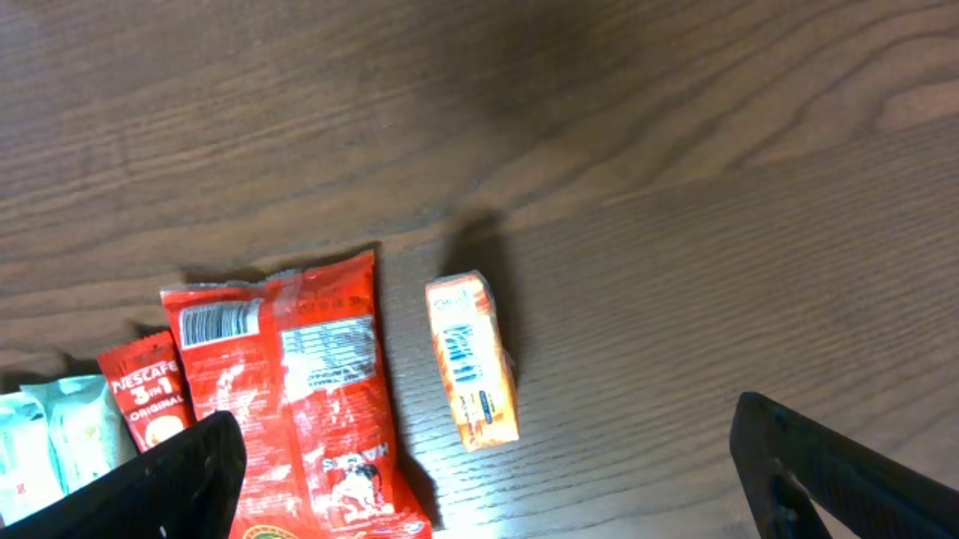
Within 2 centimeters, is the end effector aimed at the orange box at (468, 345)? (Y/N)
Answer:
N
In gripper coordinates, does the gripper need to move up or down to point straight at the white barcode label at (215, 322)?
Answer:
The gripper should go down.
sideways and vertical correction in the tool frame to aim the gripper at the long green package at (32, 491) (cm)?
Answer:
Shift 22.2 centimeters left and 13.2 centimeters down.
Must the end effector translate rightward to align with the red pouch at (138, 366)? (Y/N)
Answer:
N
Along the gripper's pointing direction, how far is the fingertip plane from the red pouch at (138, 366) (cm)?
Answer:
Around 12.6 centimeters to go.
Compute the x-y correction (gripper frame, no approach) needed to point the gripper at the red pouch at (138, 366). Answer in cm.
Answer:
Move the gripper 16.9 centimeters left and 7.4 centimeters down.
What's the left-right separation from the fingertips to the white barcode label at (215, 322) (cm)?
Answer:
Best guess: 12.7 centimeters left.
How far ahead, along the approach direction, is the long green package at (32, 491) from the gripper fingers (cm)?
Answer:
About 10.0 centimeters.
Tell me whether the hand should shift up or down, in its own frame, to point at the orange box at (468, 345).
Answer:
Shift down.
